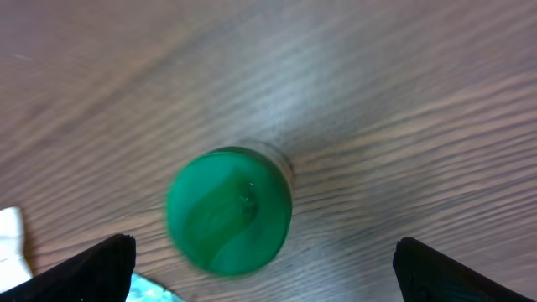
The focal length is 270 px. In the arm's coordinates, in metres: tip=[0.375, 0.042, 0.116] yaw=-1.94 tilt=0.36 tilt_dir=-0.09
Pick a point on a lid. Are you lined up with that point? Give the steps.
Lid: pixel (228, 209)
Going straight down, the gripper lands at: (273, 217)
Gap right in the image ≈ -0.022 m
Gap up in the image ≈ 0.003 m
Image right, in the arm's axes = (cos(yaw), sin(yaw)) = (cos(-1.94), sin(-1.94)) = (-0.361, -0.933)
Image up, in the arm's axes = (-sin(yaw), cos(yaw)) = (0.933, -0.361)
Move = gap right × image right + gap up × image up = -0.022 × (-0.361, -0.933) + 0.003 × (0.933, -0.361) = (0.011, 0.019) m
New position = tip + move = (0.375, 0.042) + (0.011, 0.019) = (0.386, 0.061) m
Distance to move = √(0.011² + 0.019²) = 0.022 m
Lined up (within 0.02 m)? 0.022 ≥ 0.02, so no
